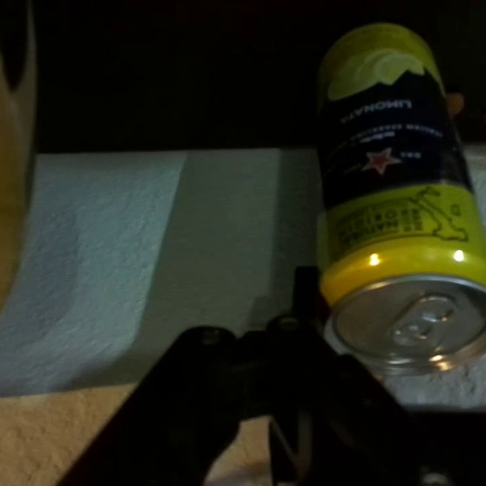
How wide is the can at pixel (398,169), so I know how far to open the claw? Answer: Something like 5.0 cm.
